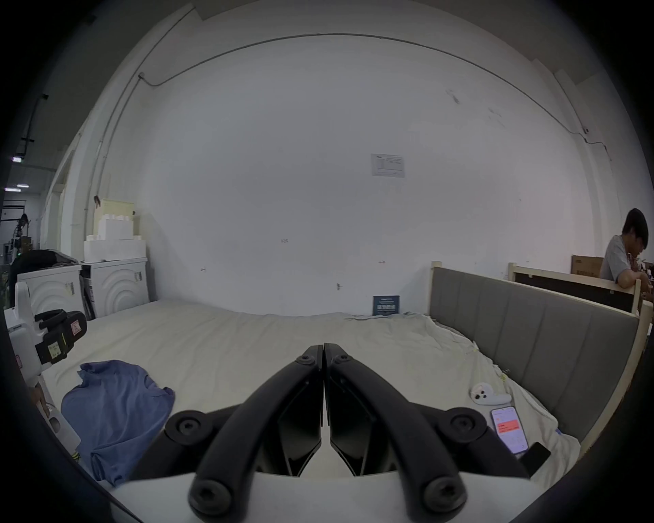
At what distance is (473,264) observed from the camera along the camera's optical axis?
1.147 meters

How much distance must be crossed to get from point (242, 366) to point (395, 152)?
4.743 feet

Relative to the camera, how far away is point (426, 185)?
112.7 centimetres

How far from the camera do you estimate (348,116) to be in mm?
1110

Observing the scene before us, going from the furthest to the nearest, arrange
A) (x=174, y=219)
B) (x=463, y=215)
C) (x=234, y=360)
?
(x=174, y=219), (x=463, y=215), (x=234, y=360)

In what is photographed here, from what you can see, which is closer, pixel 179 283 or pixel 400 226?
pixel 400 226

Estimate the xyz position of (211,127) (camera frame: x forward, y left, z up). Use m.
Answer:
(1.151, 0.955, 1.109)

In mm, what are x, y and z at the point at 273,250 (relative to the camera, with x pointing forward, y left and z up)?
(1204, 342, 77)

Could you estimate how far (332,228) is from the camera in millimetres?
1179

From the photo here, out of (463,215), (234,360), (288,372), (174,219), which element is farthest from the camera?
(174,219)

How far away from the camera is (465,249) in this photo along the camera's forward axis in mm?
1144

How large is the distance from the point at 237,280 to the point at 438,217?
56.13 inches

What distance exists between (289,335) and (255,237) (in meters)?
0.678

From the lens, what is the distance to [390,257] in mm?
1175

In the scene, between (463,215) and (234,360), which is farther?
(463,215)

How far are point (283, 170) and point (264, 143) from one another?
0.280m

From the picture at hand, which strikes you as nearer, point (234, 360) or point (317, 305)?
point (234, 360)

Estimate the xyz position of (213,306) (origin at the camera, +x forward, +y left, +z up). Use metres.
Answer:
(1.251, 0.842, -0.326)

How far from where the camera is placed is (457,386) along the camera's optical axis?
406 mm

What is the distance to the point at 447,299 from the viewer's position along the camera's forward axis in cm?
86.0

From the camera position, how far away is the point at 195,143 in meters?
1.167

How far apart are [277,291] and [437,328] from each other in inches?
37.84

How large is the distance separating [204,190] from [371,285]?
1372mm
